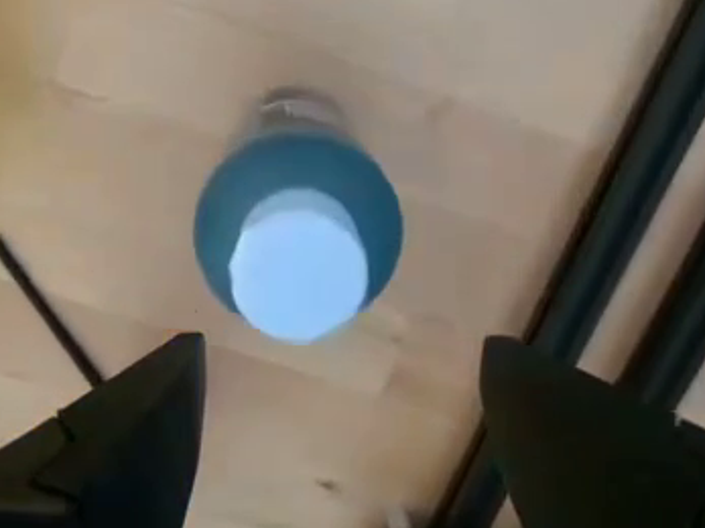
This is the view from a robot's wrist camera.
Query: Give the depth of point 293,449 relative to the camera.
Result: ~33.2 centimeters
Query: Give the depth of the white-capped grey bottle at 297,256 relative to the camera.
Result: ~12.7 centimeters
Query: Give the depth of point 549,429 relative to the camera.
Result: ~8.7 centimeters
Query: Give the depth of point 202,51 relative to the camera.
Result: ~26.4 centimeters
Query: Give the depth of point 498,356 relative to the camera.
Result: ~10.3 centimeters
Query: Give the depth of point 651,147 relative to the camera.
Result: ~28.1 centimeters
